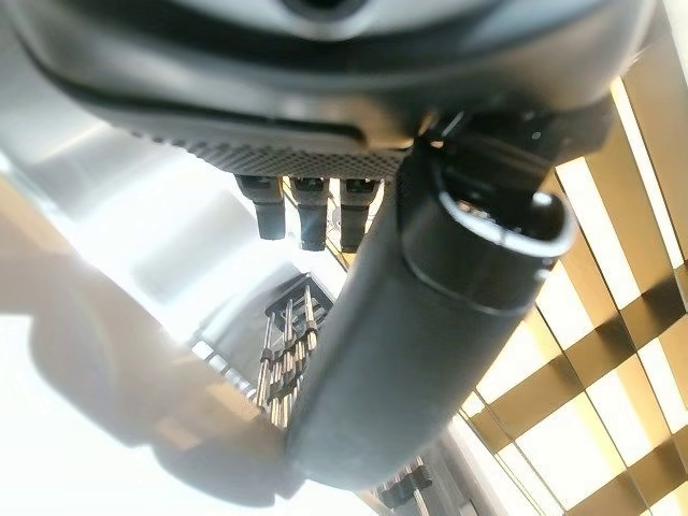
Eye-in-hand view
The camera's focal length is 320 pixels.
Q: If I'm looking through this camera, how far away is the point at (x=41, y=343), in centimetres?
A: 7.2 cm.
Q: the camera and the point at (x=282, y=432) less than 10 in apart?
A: Yep.
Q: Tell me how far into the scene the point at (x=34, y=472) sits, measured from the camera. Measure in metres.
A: 0.061 m.
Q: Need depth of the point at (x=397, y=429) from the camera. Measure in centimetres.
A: 7.5 cm.
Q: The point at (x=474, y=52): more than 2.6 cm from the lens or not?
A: Yep.
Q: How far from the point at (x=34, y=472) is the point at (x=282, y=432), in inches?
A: 2.4 in.
